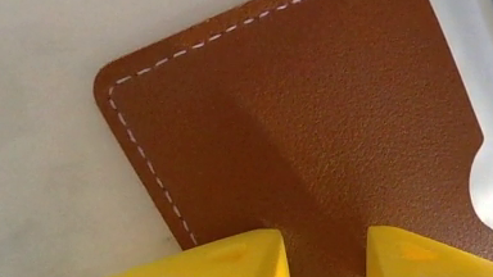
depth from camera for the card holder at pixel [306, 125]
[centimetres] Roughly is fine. 9cm from the camera.
